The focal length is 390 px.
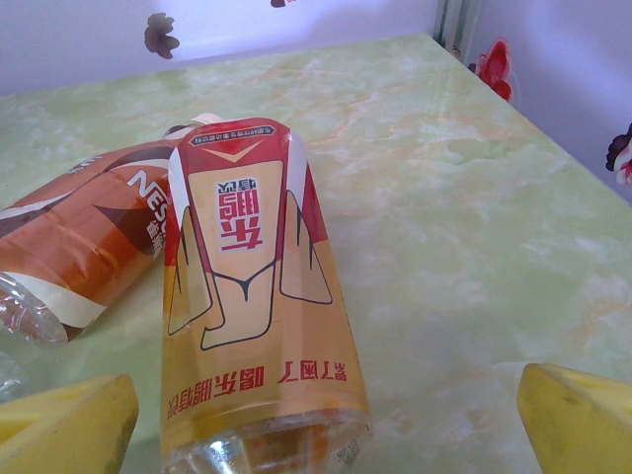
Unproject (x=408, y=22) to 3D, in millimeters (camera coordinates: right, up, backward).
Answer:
(101, 244, -431)

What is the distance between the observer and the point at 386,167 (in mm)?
261

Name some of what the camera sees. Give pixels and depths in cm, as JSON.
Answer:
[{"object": "red-and-orange sleeve", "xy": [257, 296], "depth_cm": 11.8}, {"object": "brown-labelled bottle", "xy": [89, 237], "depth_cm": 15.5}, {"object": "pale green marbled tabletop", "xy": [474, 197], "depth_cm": 23.7}]

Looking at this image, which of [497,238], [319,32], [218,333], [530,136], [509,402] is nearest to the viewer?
[218,333]

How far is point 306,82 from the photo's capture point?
347 mm

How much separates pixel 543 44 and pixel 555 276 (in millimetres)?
255

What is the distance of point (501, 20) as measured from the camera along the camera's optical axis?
1.255ft

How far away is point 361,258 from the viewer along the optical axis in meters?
0.209

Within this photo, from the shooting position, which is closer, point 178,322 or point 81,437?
point 81,437

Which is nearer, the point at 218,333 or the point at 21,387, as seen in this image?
the point at 218,333

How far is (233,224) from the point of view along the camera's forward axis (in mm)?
137

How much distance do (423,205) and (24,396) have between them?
22.1cm

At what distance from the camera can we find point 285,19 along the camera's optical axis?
0.397 metres

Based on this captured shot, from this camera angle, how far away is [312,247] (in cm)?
13.8

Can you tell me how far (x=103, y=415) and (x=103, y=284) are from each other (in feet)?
0.301

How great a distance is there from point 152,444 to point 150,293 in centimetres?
7.4

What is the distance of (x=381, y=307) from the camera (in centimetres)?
18.8

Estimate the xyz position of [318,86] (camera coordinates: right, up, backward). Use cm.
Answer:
(0.0, 13.4, -34.0)
